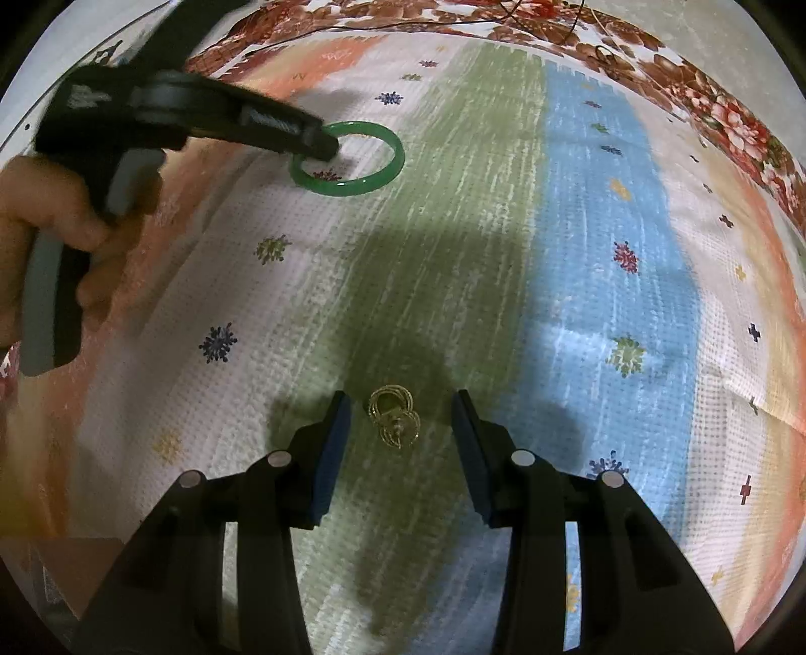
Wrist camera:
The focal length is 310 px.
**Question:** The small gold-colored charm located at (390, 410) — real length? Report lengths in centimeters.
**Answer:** 2.6 centimeters

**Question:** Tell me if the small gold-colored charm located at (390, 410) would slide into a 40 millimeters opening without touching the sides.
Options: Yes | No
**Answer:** Yes

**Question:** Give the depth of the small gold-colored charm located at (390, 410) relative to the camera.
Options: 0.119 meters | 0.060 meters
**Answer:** 0.119 meters

